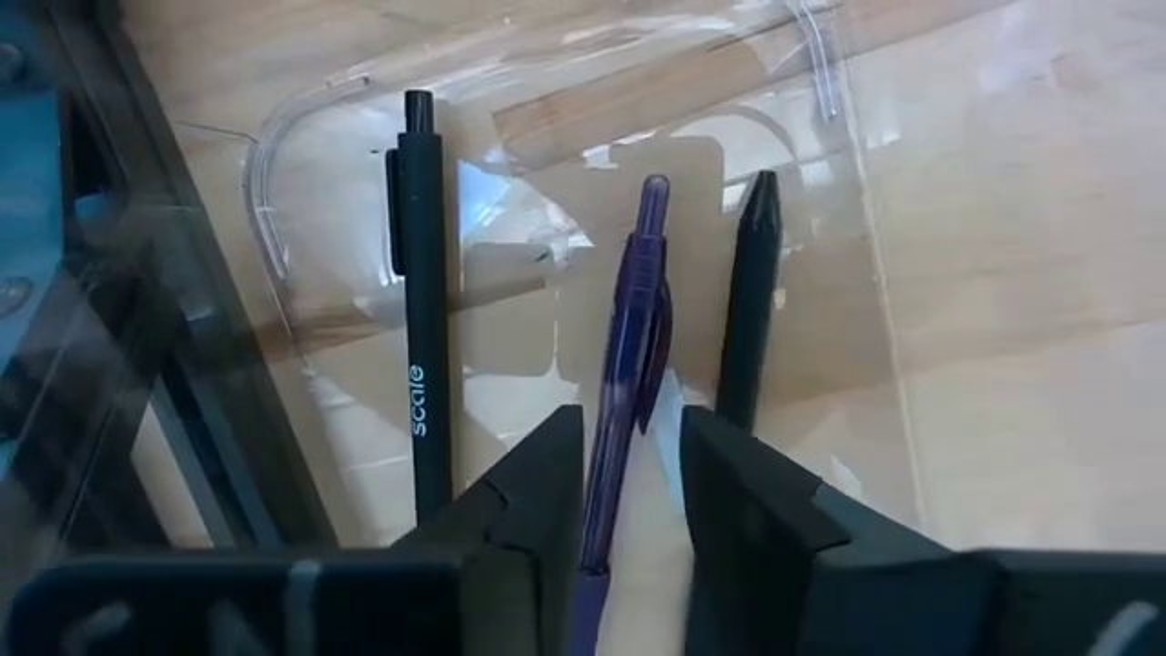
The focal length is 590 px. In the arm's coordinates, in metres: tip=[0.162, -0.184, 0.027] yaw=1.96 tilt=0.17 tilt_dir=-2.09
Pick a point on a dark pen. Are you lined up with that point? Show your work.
Dark pen: at (638, 338)
Where the gripper would land: (644, 385)
Gap right in the image ≈ -0.002 m
Gap up in the image ≈ 0.012 m
Image right, in the arm's axes = (cos(yaw), sin(yaw)) = (cos(1.96), sin(1.96)) = (-0.379, 0.925)
Image up, in the arm's axes = (-sin(yaw), cos(yaw)) = (-0.925, -0.379)
Move = gap right · image right + gap up · image up = -0.002 · (-0.379, 0.925) + 0.012 · (-0.925, -0.379) = (-0.010, -0.006) m
New position = tip + move = (0.162, -0.184) + (-0.010, -0.006) = (0.152, -0.190) m
Length of the move = √((-0.010)² + (-0.006)²) = 0.012 m
Lined up (within 0.02 m)? 0.012 < 0.02, so yes
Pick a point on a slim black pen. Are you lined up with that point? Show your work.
Slim black pen: at (758, 228)
Where the gripper would land: (644, 385)
Gap right in the image ≈ 0.026 m
Gap up in the image ≈ 0.036 m
Image right, in the arm's axes = (cos(yaw), sin(yaw)) = (cos(1.96), sin(1.96)) = (-0.379, 0.925)
Image up, in the arm's axes = (-sin(yaw), cos(yaw)) = (-0.925, -0.379)
Move = gap right · image right + gap up · image up = 0.026 · (-0.379, 0.925) + 0.036 · (-0.925, -0.379) = (-0.043, 0.010) m
New position = tip + move = (0.162, -0.184) + (-0.043, 0.010) = (0.119, -0.174) m
Length of the move = √((-0.043)² + 0.010²) = 0.044 m
Lined up (within 0.02 m)? 0.044 ≥ 0.02, so no
